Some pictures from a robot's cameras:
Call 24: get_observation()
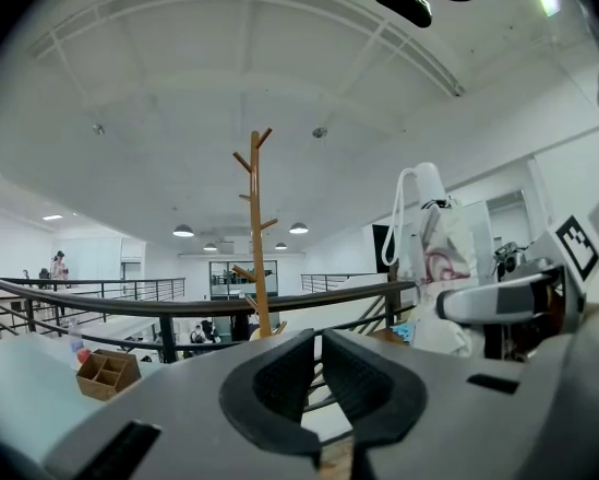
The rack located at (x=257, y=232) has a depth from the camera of 0.54 meters.
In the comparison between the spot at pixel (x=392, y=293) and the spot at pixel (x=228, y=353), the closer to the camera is the spot at pixel (x=228, y=353).
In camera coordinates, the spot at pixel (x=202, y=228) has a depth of 5.26 meters.
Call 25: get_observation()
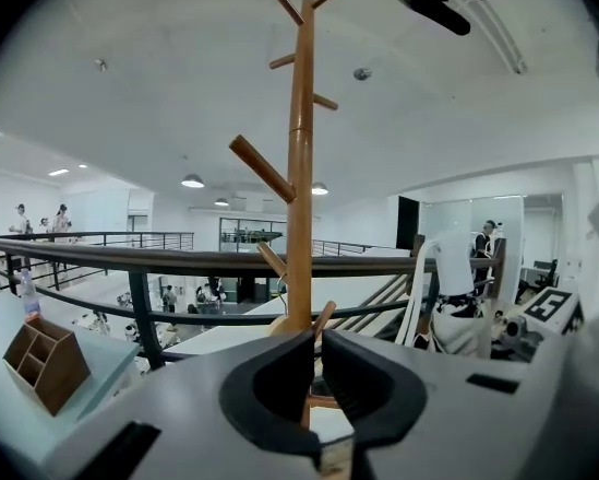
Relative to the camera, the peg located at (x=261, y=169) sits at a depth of 0.17 meters.
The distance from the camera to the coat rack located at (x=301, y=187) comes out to 0.20 meters.
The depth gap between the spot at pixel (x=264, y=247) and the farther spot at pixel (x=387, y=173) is 3.04 meters.
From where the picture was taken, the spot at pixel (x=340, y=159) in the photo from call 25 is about 3.59 meters away.
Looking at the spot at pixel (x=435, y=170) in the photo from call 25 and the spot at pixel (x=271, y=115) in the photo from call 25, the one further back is the spot at pixel (x=271, y=115) in the photo from call 25.
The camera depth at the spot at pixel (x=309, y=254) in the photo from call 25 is 0.20 meters.
